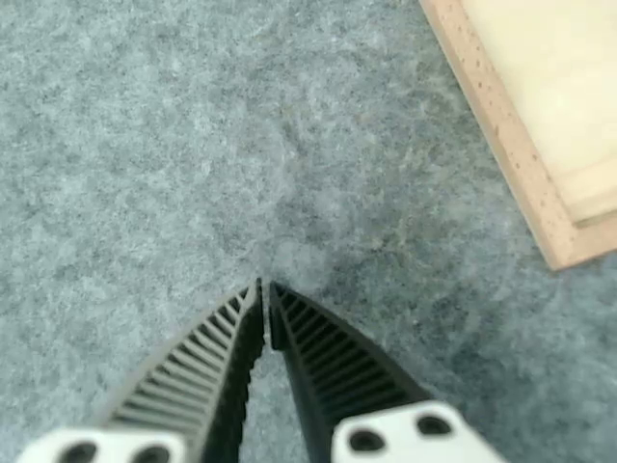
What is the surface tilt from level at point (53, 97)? 0 degrees.
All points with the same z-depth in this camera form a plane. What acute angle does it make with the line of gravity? 79 degrees.
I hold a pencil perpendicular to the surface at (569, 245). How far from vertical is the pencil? 5 degrees.
